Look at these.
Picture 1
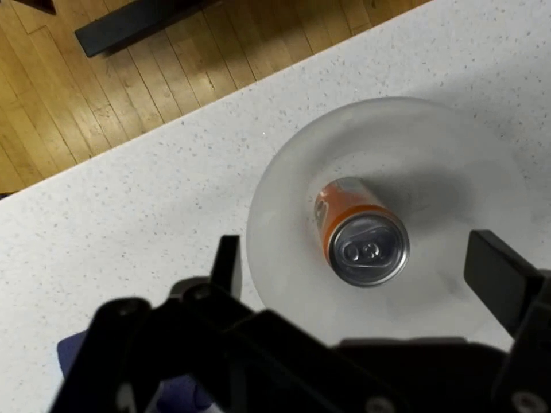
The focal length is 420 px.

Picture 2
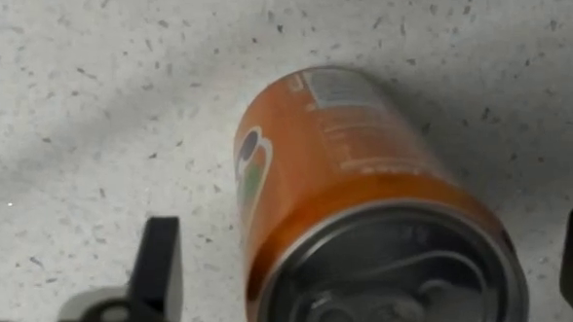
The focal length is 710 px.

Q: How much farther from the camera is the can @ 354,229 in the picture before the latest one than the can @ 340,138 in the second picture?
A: 8.8 cm
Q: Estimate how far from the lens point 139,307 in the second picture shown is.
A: 11.7 cm
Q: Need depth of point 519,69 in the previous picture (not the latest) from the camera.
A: 34.6 cm
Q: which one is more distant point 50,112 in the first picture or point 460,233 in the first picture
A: point 50,112 in the first picture
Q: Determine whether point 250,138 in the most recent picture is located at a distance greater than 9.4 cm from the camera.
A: yes
